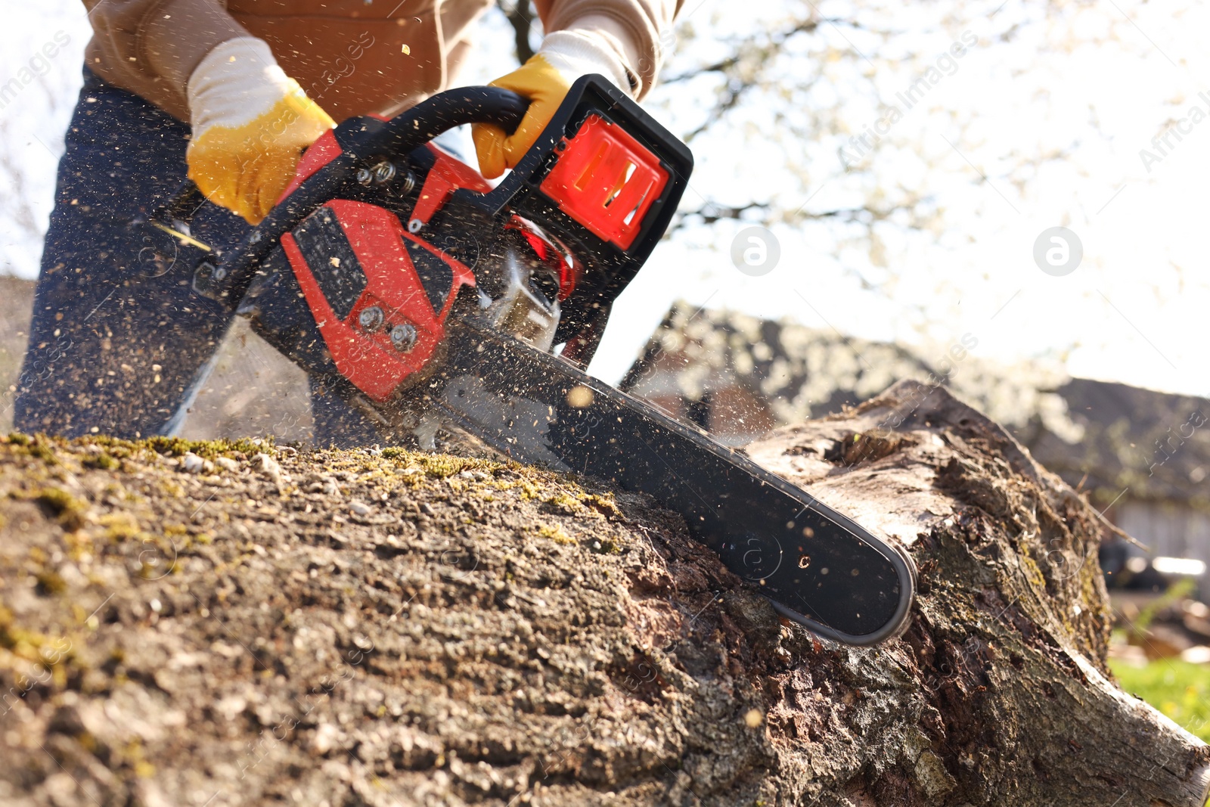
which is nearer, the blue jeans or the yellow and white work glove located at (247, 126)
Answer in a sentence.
The yellow and white work glove is closest.
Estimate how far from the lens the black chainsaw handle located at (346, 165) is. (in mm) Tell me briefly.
Roughly 680 mm from the viewpoint.
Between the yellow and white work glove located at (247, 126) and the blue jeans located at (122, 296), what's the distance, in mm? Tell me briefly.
264 mm or so.
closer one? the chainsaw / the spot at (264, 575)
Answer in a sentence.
The spot at (264, 575) is closer.
